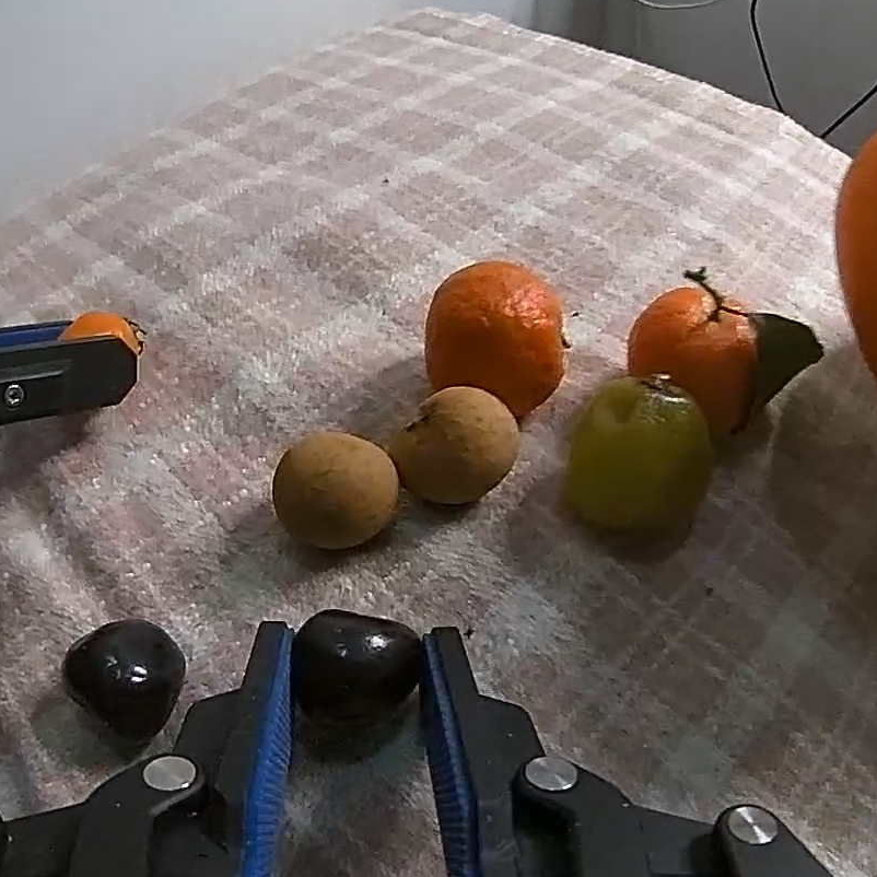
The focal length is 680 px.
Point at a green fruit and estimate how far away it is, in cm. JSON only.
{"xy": [640, 468], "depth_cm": 12.8}
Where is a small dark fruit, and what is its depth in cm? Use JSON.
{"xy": [124, 670], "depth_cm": 12.4}
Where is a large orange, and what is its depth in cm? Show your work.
Position in the image: (494, 325)
Endpoints: (429, 310), (564, 356)
Span in pixels = √((564 − 429)² + (356 − 310)²) = 143 px
Physical span ≈ 3.4 cm
Distance = focal length × physical span ÷ span in pixels = 680 × 3.4 ÷ 143 = 16.2 cm
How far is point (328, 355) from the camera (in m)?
0.188
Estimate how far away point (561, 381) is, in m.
0.174
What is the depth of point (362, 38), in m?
0.342
